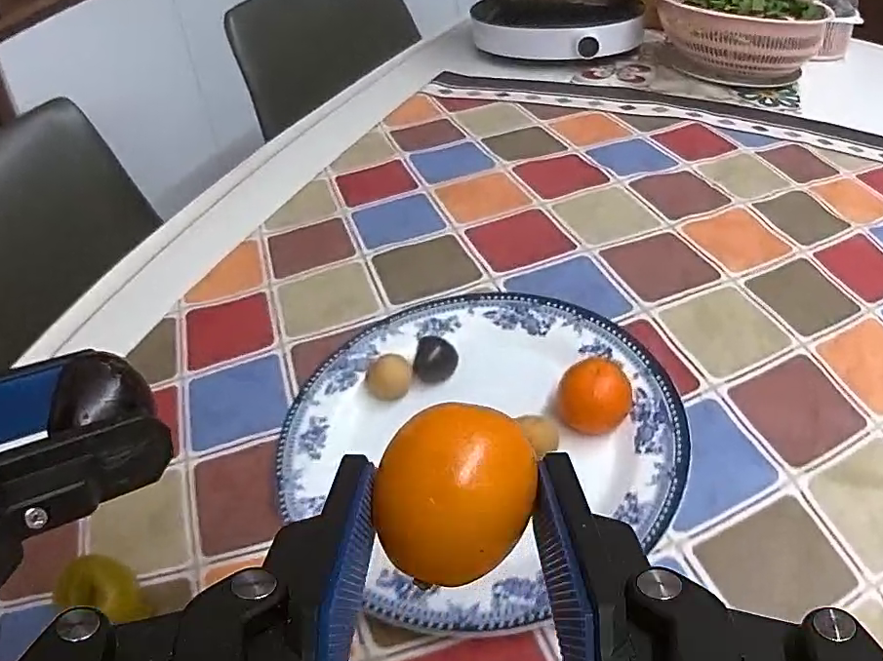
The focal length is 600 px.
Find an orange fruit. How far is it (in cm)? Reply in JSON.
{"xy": [458, 472], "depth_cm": 10.5}
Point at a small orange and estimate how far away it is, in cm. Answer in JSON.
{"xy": [593, 388], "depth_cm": 29.6}
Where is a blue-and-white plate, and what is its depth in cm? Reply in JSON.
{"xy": [518, 344], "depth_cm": 36.2}
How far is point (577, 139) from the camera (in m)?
0.57
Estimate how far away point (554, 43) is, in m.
0.70
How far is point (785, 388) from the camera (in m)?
0.32
